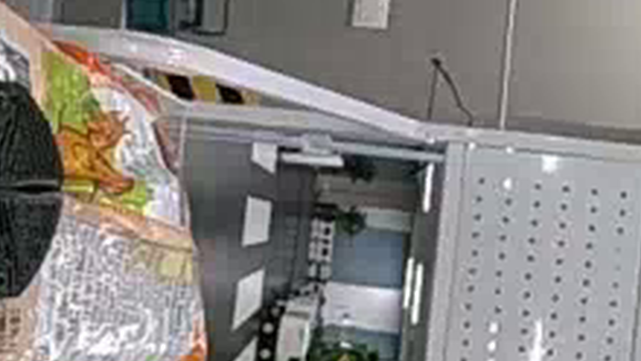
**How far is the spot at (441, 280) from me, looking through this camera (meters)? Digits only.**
0.573

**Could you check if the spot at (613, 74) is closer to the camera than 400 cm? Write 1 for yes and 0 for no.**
1

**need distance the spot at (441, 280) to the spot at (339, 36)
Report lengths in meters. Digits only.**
1.809

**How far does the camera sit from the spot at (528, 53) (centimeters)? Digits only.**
223.1

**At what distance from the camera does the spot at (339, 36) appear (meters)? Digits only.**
2.278

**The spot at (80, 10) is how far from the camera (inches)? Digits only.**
90.9

